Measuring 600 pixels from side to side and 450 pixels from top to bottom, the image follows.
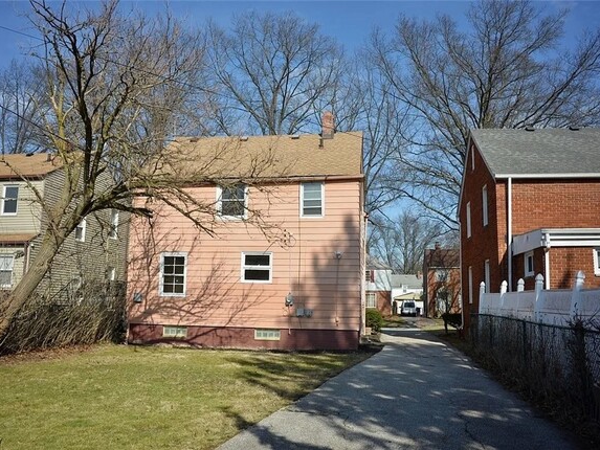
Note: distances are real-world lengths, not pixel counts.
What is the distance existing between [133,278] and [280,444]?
13663 millimetres

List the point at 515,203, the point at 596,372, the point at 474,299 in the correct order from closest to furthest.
the point at 596,372, the point at 515,203, the point at 474,299

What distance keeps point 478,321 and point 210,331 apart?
822cm

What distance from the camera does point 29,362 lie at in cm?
1300

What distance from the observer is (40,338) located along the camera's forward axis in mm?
14796

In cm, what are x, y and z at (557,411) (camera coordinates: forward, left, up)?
(716, -327, -237)

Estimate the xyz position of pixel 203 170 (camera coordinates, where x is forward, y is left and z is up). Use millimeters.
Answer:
(14114, 2448, 1396)

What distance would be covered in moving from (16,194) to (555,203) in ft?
69.6

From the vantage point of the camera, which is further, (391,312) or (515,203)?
(391,312)

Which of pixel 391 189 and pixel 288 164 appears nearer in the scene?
pixel 288 164

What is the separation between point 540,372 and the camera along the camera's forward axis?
8233 mm

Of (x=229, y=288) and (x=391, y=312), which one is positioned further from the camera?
(x=391, y=312)

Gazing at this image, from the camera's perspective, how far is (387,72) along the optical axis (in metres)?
36.8

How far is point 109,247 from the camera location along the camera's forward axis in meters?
27.1

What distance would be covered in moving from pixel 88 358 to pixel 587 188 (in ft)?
50.9

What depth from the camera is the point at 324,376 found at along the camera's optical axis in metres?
11.4

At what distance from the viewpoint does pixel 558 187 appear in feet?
58.1

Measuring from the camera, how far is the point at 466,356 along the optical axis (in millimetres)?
15835

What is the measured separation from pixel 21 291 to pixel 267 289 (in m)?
7.14

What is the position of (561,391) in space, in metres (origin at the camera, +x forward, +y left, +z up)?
(7.26, -3.36, -2.15)

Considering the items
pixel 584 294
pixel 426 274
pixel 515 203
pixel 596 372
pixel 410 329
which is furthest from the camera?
pixel 426 274

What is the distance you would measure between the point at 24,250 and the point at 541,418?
20057mm

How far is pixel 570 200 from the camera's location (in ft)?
57.8
